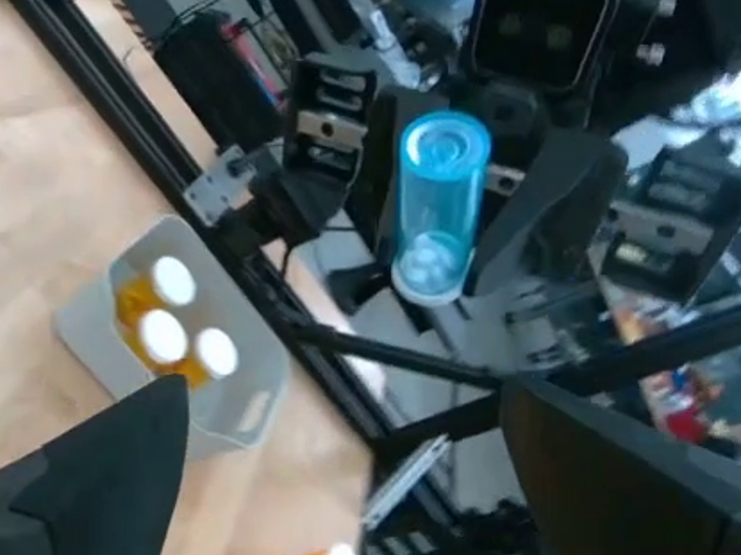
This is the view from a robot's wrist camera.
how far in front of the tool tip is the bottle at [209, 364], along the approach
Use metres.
0.358 metres.
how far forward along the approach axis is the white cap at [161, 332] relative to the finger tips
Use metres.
0.334 metres.
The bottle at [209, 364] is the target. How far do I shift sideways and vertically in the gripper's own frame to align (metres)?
0.086 metres left; 0.168 metres down.
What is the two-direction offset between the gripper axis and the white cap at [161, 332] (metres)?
0.120 metres left; 0.128 metres down.
